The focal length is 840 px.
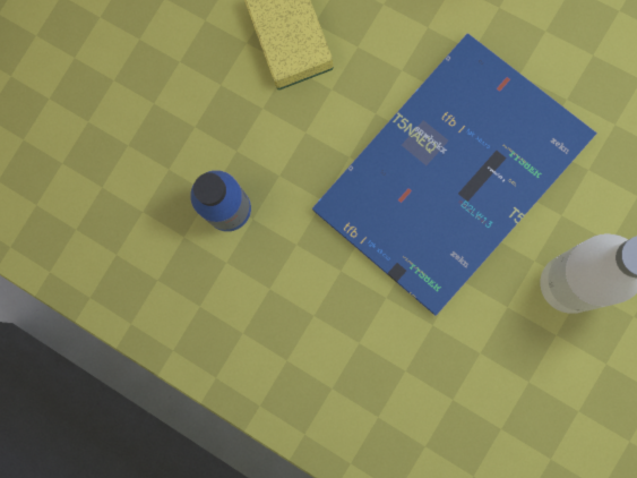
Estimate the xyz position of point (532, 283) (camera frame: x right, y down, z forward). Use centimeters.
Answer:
(21.6, 4.6, 87.3)

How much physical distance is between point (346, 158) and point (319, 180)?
38mm

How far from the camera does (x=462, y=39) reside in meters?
0.900

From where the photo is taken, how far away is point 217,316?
888mm

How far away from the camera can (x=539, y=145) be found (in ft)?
2.879

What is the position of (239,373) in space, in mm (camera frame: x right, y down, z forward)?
(-83, 140, 878)

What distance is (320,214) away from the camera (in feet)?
2.893

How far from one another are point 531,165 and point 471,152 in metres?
0.061

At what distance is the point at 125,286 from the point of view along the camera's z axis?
89.9cm

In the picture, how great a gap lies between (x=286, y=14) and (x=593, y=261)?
1.343ft

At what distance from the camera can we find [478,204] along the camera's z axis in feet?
2.864

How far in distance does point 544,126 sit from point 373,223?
0.199m

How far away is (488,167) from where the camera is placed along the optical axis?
0.878 m

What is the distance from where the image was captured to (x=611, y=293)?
712 millimetres
